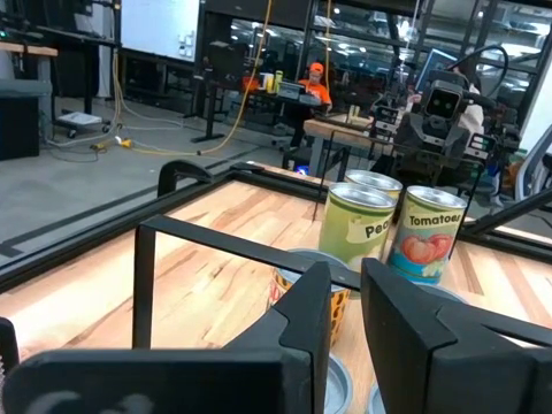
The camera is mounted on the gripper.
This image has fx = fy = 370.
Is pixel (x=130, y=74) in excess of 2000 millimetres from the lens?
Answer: yes
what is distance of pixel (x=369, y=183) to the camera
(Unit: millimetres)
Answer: 422 millimetres
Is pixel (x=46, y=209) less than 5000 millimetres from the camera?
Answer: yes
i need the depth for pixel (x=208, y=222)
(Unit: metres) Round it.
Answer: 0.59 metres
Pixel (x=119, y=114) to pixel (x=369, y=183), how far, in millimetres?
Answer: 4804 millimetres
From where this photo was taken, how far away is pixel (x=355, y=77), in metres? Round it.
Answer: 4.27 metres
